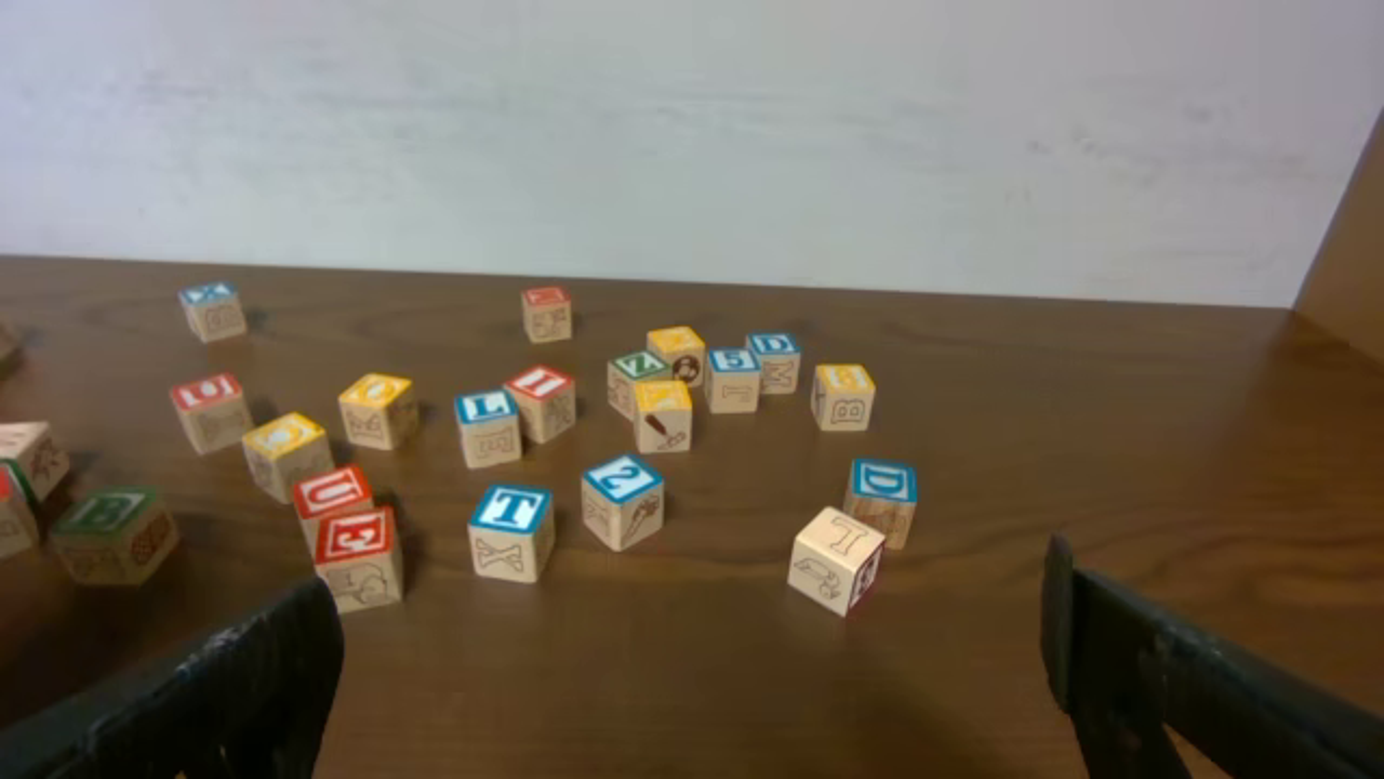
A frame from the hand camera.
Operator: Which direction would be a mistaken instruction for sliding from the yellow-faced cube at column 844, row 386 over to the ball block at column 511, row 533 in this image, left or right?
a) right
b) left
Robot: a
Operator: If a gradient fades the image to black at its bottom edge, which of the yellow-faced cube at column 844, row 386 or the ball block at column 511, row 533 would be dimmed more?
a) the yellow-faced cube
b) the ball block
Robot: b
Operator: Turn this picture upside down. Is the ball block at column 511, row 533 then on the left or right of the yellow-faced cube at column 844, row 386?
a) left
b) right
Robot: b
